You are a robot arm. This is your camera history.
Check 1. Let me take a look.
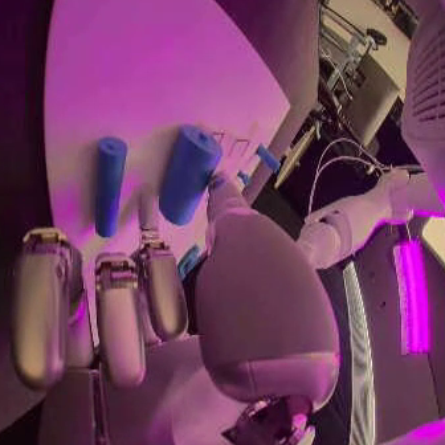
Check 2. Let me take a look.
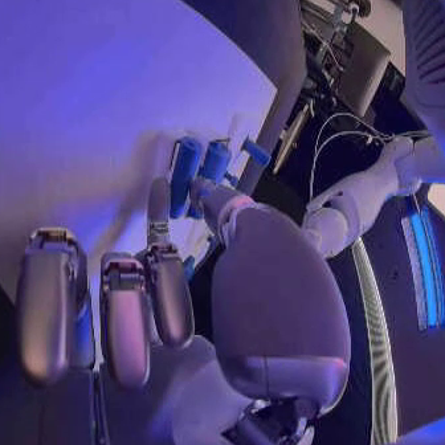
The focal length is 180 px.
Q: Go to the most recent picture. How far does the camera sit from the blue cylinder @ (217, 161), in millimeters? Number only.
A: 143
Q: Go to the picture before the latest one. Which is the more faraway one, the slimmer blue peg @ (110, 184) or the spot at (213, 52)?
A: spot at (213, 52)
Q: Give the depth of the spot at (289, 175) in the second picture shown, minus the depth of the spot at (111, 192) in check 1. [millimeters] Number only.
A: 2287
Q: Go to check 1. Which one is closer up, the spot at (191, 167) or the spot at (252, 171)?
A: spot at (191, 167)
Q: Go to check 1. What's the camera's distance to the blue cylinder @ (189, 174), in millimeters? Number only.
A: 122
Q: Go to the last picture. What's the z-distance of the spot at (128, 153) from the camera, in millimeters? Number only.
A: 90
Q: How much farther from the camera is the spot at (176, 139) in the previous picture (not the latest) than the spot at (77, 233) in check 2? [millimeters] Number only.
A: 42
